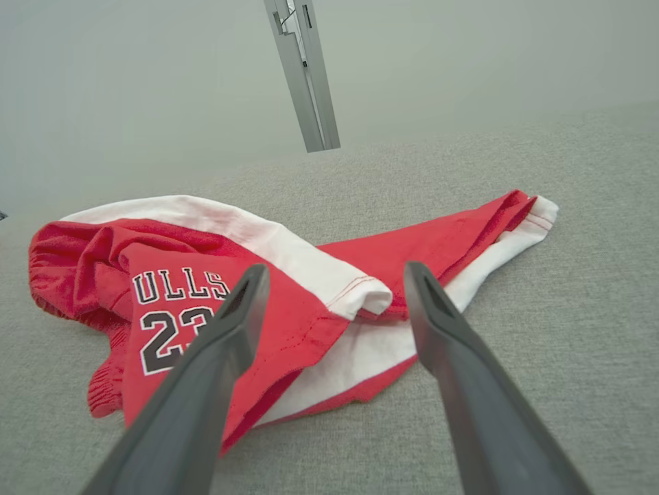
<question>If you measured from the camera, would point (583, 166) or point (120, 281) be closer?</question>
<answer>point (120, 281)</answer>
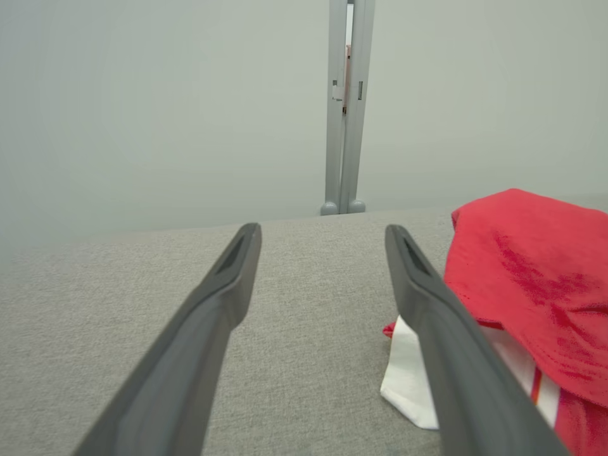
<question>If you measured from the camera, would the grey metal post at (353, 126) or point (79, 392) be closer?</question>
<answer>point (79, 392)</answer>
